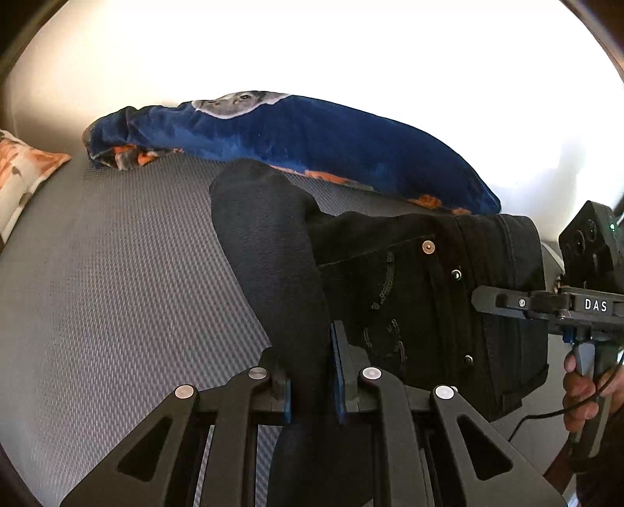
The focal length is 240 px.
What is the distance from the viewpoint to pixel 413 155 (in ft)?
1.045

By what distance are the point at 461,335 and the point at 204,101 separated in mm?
397

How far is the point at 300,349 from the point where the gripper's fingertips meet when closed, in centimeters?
3.7

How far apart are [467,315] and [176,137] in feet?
1.227

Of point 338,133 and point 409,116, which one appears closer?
point 338,133

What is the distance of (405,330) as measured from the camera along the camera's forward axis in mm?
142

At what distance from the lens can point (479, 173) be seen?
413 mm

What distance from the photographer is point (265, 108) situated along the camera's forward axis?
252 millimetres

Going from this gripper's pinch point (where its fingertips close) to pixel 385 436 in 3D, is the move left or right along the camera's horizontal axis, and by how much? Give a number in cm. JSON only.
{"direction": "right", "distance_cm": 1.9}

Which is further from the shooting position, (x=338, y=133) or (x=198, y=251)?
(x=338, y=133)

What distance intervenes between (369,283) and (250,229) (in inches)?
3.11

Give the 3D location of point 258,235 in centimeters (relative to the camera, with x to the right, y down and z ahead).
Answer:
(-2.6, -1.4, 11.1)

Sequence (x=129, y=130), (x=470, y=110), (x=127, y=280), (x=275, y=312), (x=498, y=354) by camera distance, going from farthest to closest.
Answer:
1. (x=470, y=110)
2. (x=129, y=130)
3. (x=127, y=280)
4. (x=498, y=354)
5. (x=275, y=312)

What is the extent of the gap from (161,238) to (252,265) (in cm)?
18.1

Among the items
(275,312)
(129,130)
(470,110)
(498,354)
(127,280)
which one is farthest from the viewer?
(470,110)

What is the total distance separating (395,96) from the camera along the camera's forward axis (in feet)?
1.003

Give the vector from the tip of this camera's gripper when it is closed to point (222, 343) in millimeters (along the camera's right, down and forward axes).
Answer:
(-76, 32, 54)

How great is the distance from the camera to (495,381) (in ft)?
0.401

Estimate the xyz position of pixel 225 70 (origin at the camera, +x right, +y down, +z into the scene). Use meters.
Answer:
(-0.133, -0.295, 0.257)

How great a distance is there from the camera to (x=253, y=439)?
0.054 m

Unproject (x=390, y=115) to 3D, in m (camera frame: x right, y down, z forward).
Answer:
(0.131, -0.250, 0.332)

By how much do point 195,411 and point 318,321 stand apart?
62 mm

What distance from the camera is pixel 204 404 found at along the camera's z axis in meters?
0.066

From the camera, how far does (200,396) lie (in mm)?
70

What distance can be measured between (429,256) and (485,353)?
3.25 inches

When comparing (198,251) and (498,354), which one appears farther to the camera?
(198,251)

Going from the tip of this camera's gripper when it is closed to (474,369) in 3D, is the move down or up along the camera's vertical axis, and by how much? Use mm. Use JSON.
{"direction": "down", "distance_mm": 37}
